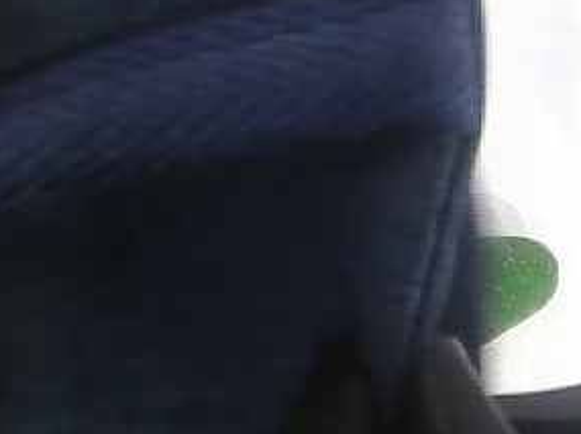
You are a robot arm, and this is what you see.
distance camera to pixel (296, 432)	0.095 metres.
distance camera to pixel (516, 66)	0.473 metres.
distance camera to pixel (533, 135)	0.477 metres.
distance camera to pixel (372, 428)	0.097 metres.
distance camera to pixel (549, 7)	0.488 metres.
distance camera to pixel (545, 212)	0.478 metres.
